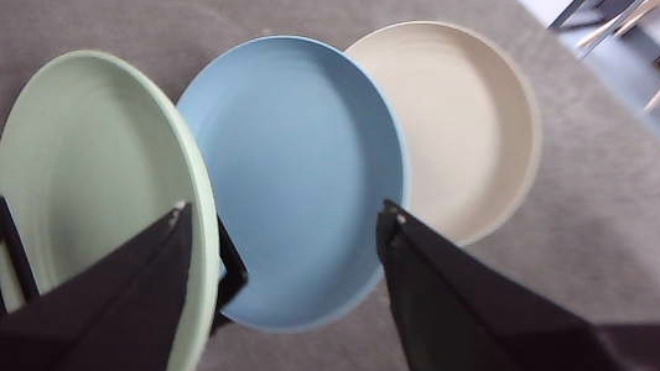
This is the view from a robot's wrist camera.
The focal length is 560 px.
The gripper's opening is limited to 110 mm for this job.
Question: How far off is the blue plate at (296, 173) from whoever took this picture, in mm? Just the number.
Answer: 397

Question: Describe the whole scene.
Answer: A pale green, a blue and a beige dish sit side by side over a mottled grey surface, with the green one tilted up. Two dark gripper fingers reach in from the bottom of the view. Past the edge of the surface, some blurry objects show in the top right corner.

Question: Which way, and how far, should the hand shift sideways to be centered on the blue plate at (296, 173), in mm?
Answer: right 7

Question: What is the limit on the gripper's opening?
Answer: The gripper's opening is limited to 110 mm.

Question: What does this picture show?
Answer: Three round, shallow dishes in green, blue and beige are seen over a grey surface, with dark gripper fingers in front.

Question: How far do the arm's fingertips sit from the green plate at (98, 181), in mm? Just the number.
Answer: 227

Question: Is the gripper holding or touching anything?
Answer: Not clearly; a green rim is between its open fingers

